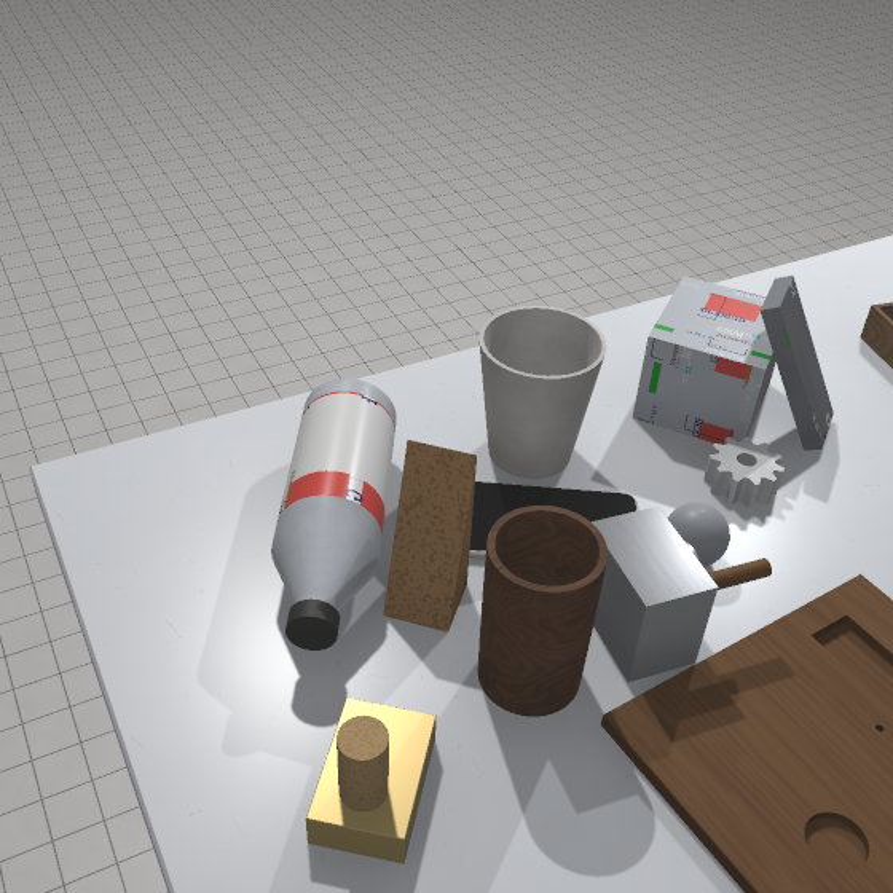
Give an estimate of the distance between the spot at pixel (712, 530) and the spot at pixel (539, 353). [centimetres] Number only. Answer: 18.6
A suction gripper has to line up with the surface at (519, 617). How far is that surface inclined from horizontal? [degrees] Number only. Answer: 90
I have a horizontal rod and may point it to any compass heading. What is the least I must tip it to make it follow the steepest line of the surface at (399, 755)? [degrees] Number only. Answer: 0
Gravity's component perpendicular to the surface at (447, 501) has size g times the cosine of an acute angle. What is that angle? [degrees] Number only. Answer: 69
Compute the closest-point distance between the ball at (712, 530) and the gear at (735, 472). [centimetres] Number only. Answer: 4.4
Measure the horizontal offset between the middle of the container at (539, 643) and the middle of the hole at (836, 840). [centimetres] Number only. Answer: 18.7
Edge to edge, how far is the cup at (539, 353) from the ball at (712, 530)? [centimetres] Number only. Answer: 9.0
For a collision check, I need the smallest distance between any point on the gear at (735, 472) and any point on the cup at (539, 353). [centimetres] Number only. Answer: 9.4
